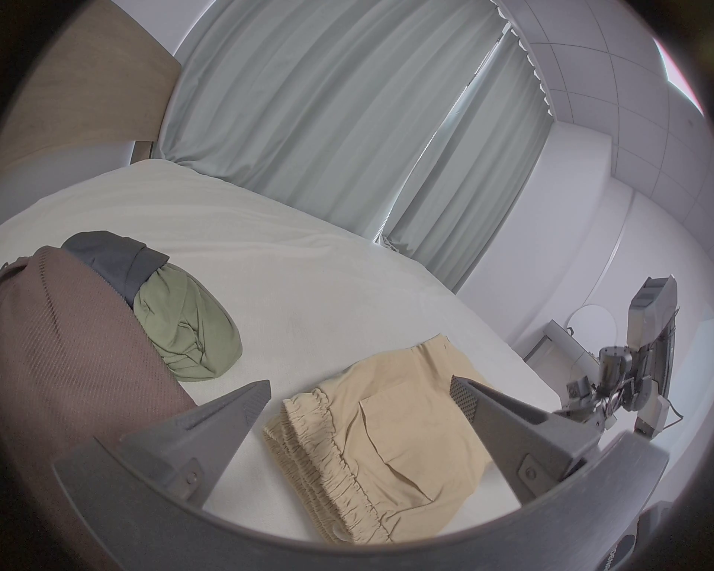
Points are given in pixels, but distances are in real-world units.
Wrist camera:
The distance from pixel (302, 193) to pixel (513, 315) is 221 centimeters.
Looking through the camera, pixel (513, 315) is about 166 centimeters away.
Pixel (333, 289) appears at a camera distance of 43 centimeters.
